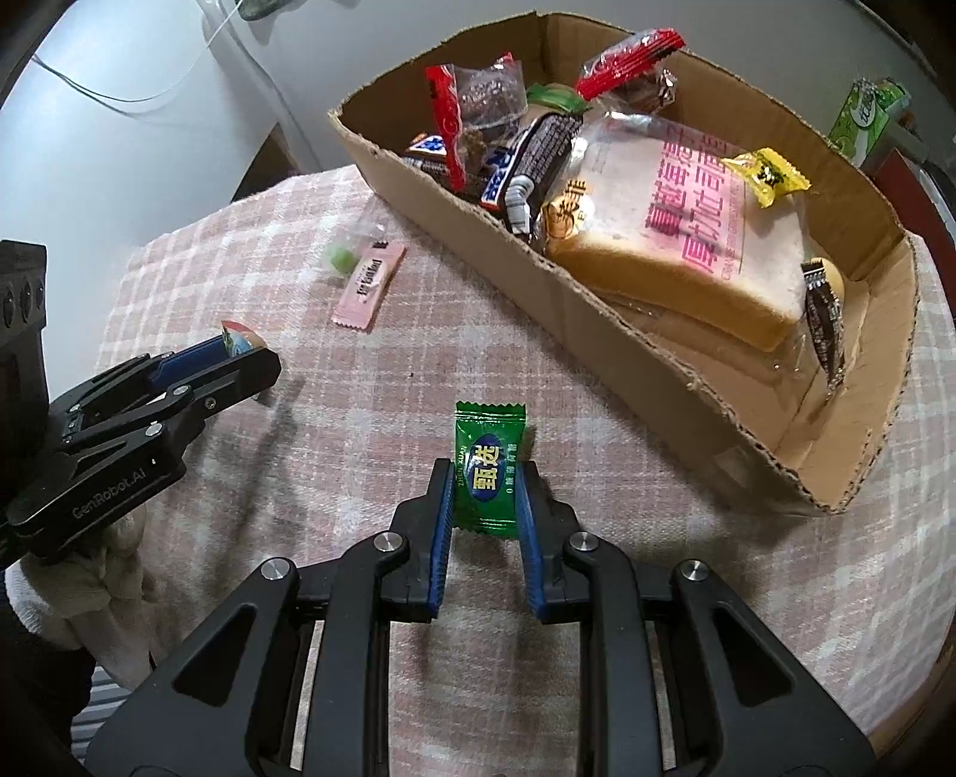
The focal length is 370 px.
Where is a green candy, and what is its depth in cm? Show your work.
Position in the image: (489, 433)
Opposite edges: (484, 532), (491, 405)
Size in pixels = √((491 − 484)² + (532 − 405)²) = 127 px
Physical size ≈ 4.6 cm
Depth = focal length × physical size / size in pixels = 370 × 4.6 / 127 = 13.4 cm
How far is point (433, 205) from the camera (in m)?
0.123
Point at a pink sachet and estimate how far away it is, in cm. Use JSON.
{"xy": [363, 292], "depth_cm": 17.0}
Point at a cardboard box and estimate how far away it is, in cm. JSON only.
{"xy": [722, 427], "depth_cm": 7.7}
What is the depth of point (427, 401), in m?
0.154
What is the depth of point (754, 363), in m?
0.126
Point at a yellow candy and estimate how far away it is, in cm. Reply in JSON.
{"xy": [758, 163], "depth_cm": 9.9}
